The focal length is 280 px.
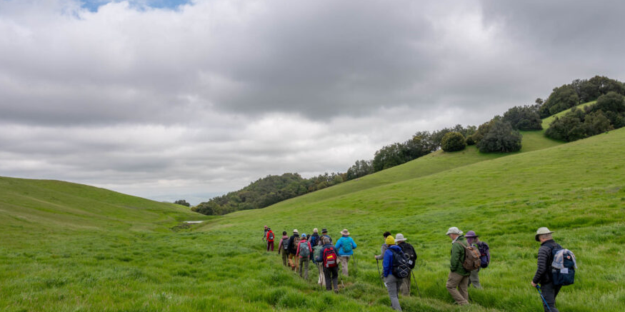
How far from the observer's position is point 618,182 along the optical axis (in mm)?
26905

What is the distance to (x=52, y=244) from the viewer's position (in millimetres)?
20871

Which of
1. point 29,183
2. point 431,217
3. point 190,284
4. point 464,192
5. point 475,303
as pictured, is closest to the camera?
point 475,303

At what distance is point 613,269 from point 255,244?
22.1m

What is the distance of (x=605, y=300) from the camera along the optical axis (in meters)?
7.46

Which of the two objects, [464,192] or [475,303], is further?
[464,192]

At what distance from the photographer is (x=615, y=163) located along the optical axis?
35.6m

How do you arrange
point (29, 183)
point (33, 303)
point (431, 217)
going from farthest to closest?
point (29, 183) > point (431, 217) > point (33, 303)

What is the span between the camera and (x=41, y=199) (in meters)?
59.0

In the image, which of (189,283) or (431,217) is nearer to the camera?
(189,283)

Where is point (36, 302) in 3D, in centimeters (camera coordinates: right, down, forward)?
(-676, 360, 695)

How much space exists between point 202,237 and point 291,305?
2625 cm

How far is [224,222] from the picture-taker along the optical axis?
58.6 meters

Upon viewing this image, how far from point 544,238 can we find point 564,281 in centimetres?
106

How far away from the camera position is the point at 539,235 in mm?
7463

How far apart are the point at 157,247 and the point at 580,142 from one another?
246ft

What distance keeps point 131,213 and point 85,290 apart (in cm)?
7049

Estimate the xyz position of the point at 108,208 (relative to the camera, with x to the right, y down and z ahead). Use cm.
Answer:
(-4798, 1262, 6707)

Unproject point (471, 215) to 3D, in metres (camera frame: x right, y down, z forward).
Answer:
(13.86, 5.29, 24.17)

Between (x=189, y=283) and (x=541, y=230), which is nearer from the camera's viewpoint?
(x=541, y=230)

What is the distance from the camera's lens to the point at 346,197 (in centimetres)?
5688

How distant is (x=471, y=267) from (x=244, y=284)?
7.84 m

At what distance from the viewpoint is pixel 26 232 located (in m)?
26.5
